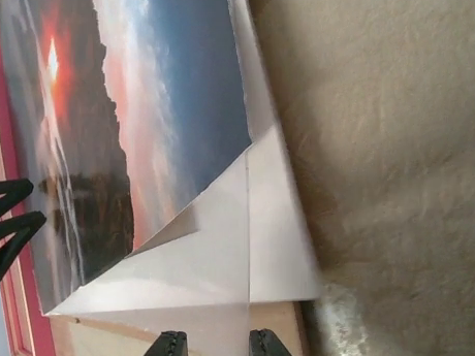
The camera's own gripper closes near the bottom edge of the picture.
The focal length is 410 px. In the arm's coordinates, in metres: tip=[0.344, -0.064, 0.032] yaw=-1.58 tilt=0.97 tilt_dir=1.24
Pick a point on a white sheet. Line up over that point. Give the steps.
White sheet: pixel (283, 247)
Going straight down, the gripper lands at: (289, 327)
Offset right in the image: about -0.003 m
Offset up in the image: about 0.022 m
Image right, in the arm's axes = (cos(yaw), sin(yaw)) = (cos(-1.58), sin(-1.58)) = (-0.009, -1.000)
Image up, in the arm's axes = (-sin(yaw), cos(yaw)) = (1.000, -0.009)
Move = offset right * image right + offset up * image up = -0.003 * (-0.009, -1.000) + 0.022 * (1.000, -0.009) = (0.022, 0.003) m
Target = tip + move = (0.344, -0.064) + (0.022, 0.003) = (0.366, -0.061) m
Distance to move = sqrt(0.022^2 + 0.003^2) = 0.022 m
Lined up to begin with (within 0.02 m)? 0.022 >= 0.02, so no
